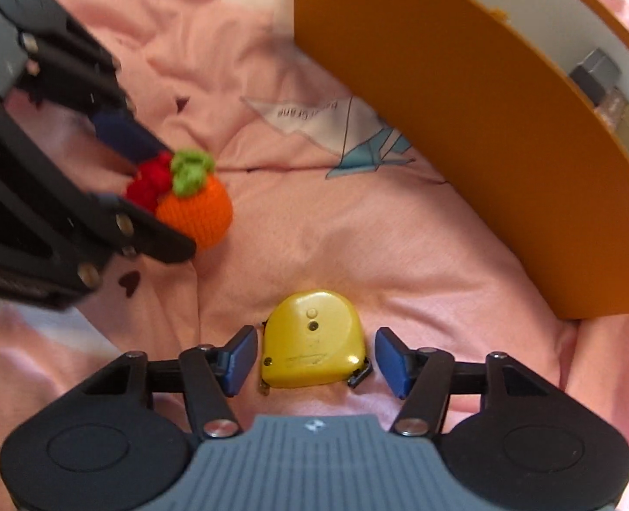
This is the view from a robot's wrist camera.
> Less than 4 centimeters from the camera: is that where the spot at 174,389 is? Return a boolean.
False
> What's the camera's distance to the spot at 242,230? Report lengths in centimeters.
Approximately 19.1 centimeters.
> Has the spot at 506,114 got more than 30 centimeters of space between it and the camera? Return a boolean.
False
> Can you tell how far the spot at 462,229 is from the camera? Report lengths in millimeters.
Approximately 187 millimeters.
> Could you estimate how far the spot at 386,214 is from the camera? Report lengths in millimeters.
Approximately 189 millimeters.
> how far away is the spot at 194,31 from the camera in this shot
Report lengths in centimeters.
Approximately 18.2 centimeters.
